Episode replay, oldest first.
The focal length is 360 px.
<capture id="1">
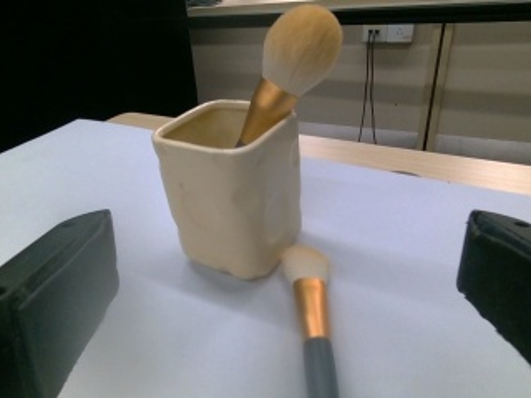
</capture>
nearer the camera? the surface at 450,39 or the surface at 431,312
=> The surface at 431,312
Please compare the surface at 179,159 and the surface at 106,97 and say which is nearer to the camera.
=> The surface at 179,159
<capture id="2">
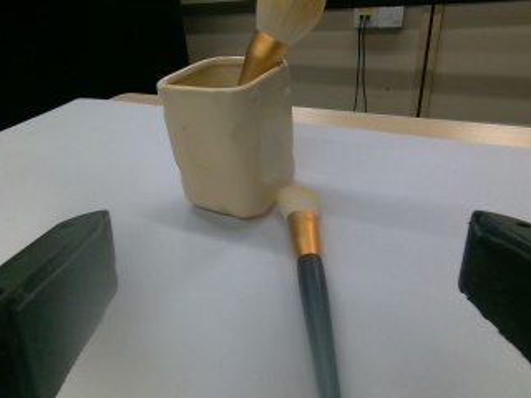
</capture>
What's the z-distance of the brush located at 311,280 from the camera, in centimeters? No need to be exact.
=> 21 cm
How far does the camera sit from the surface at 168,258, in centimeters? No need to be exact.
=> 26 cm
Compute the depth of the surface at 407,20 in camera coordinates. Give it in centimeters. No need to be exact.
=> 129 cm
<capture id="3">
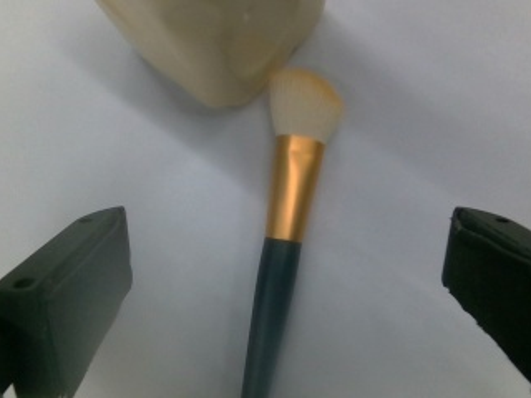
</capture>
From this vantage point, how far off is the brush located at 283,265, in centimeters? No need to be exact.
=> 15 cm
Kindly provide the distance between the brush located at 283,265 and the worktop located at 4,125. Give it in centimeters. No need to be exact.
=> 16 cm
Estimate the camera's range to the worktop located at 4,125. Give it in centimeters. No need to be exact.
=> 18 cm
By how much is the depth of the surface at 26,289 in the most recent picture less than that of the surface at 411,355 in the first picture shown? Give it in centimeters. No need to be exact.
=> 15 cm
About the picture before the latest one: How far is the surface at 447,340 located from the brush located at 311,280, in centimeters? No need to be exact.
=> 8 cm
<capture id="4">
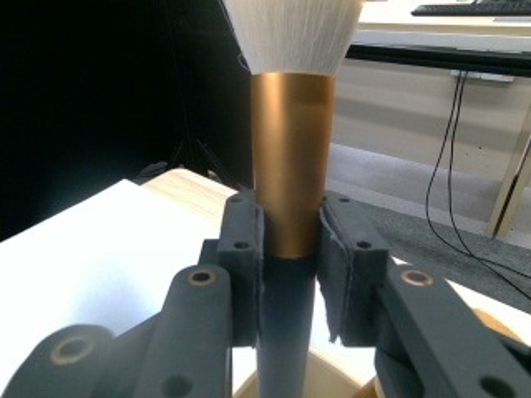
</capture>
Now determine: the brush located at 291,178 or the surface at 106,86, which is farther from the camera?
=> The surface at 106,86
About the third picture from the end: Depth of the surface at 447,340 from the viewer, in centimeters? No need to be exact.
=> 19 cm
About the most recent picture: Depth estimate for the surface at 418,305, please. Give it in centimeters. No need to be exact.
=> 6 cm
